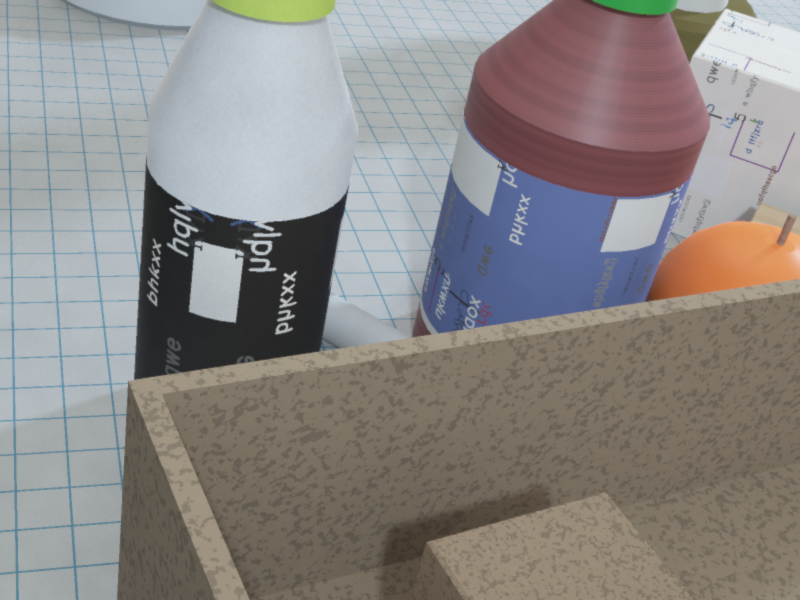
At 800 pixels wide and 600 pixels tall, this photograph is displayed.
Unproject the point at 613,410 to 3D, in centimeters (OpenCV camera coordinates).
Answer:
(5.5, 2.9, 29.6)

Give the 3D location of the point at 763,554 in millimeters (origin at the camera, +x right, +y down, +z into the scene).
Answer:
(102, 72, 322)

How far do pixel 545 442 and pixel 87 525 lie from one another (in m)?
0.119

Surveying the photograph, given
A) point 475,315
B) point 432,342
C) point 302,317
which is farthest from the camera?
point 475,315

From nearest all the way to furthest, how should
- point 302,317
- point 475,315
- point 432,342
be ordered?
point 432,342 < point 302,317 < point 475,315

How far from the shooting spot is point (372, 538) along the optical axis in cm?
28.4

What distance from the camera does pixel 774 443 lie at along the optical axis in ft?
1.125

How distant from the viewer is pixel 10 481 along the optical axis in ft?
0.978

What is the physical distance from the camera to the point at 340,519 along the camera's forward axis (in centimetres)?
27.4

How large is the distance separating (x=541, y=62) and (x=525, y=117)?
0.016 m

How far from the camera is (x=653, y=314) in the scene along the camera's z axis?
0.279 metres

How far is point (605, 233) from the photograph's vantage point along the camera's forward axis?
31.3cm

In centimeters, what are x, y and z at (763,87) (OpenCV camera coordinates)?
(13.4, -7.9, 42.2)

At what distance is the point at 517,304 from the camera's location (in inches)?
12.94

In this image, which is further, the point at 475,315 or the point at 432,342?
the point at 475,315

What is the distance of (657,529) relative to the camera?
1.057ft

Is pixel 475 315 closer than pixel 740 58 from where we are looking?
Yes

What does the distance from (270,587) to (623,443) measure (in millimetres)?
101

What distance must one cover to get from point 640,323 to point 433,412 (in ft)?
0.185

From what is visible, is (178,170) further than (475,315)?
No

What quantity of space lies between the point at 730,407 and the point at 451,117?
237 millimetres

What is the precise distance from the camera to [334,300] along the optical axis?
1.193 ft

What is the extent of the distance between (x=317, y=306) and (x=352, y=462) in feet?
0.156
